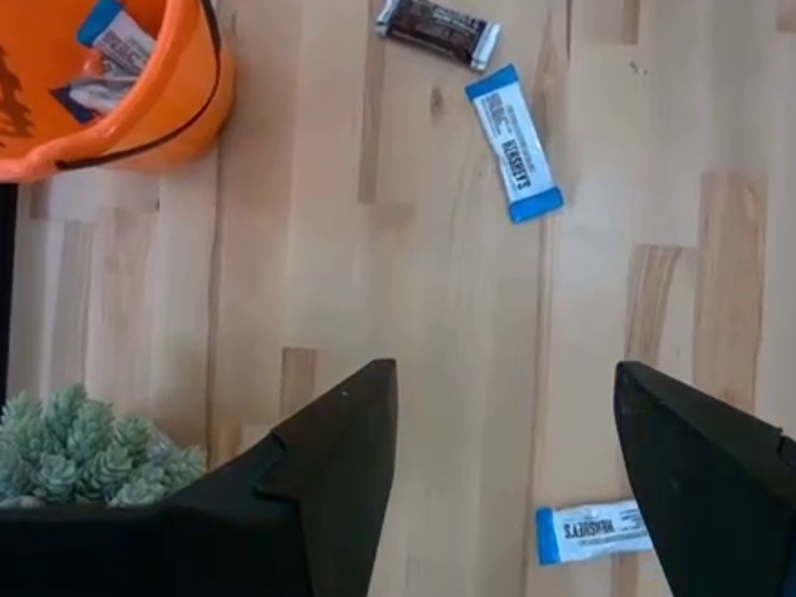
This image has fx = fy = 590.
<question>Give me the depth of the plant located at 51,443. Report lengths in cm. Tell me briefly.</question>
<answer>I'd say 29.4 cm.</answer>
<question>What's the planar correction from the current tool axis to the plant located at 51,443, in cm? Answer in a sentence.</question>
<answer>It's 21.4 cm left and 12.1 cm down in the gripper's frame.</answer>
